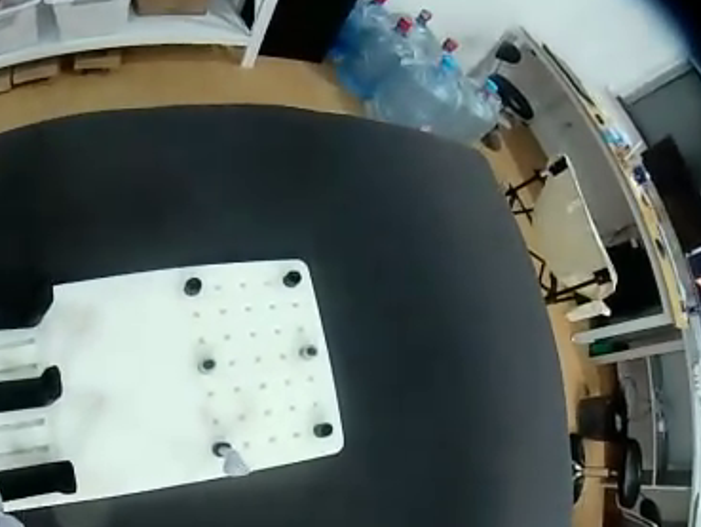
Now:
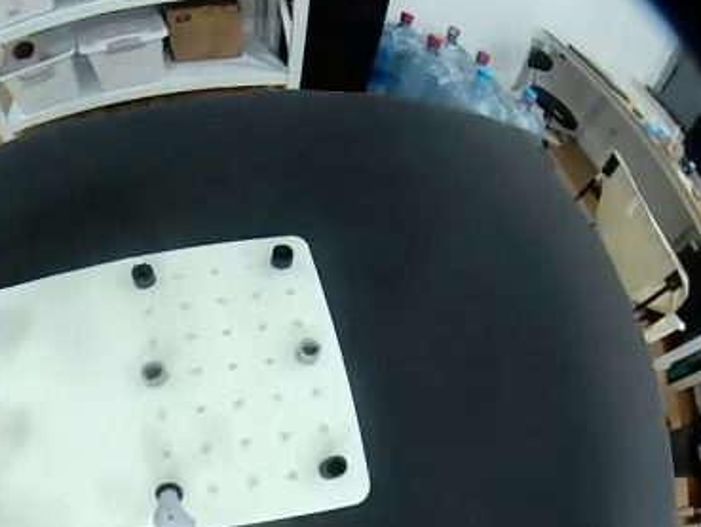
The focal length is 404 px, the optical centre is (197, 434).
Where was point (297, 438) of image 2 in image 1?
[300, 410]
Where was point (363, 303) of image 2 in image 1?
[343, 313]
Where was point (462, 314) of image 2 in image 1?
[409, 322]
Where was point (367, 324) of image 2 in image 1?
[344, 329]
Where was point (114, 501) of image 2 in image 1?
[182, 455]
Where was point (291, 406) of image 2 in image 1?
[296, 388]
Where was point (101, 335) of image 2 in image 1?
[160, 332]
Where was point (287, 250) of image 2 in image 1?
[297, 275]
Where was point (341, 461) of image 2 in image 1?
[328, 426]
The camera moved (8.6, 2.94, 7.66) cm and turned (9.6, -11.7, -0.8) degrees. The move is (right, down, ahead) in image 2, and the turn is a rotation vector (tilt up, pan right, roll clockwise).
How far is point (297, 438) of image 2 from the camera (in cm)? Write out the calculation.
Same point in image 1: (300, 410)
Lens distortion: small
Without the rotation = (300, 410) rotated by (-9.6, 11.7, 0.8) degrees = (395, 481)
Disparity in x = 395 − 297 = 98 px
Pixels from centre = 395 − 197 = 198 px
Depth = (focal length × move right − pixels from centre × move ahead) ÷ disparity = (404 × 8.6 − 198 × 7.66) ÷ 98 = (3474.4 − 1516.68) ÷ 98 = 1957.72 ÷ 98 = 20.0 cm
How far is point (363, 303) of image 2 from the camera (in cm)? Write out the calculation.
Same point in image 1: (343, 313)
Lens distortion: too large to triangulate
Depth by eye ≈ 21.4 cm
